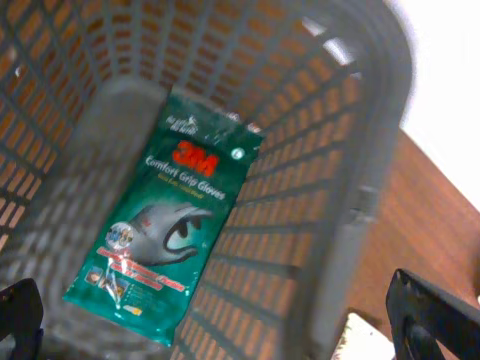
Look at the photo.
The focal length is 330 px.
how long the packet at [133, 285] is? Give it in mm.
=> 299 mm
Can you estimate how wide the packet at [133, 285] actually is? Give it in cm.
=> 13.3 cm
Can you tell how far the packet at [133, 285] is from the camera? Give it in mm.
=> 393 mm
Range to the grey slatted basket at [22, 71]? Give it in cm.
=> 27.4 cm
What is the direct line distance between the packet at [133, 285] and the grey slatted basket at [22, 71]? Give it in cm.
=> 25.9 cm
